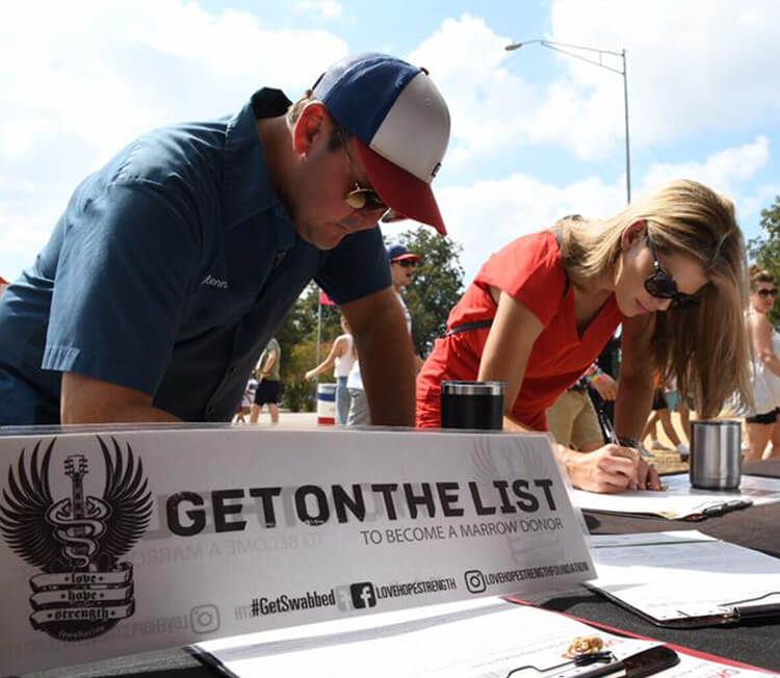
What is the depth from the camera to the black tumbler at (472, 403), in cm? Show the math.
Opposite edges: (440, 405), (503, 405)
True span across the line of sight ≈ 9.3 cm
Span in the image = 503 - 440 = 63 px
Focal length ≈ 720 px
Depth = focal length * true span / span in the image = 720 * 9.3 / 63 = 106.3 cm
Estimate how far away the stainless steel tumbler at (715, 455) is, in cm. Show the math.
Opposite edges: (715, 420), (715, 491)
True span across the line of sight ≈ 16.6 cm
Span in the image = 491 - 420 = 71 px
Depth = focal length * true span / span in the image = 720 * 16.6 / 71 = 168.3 cm
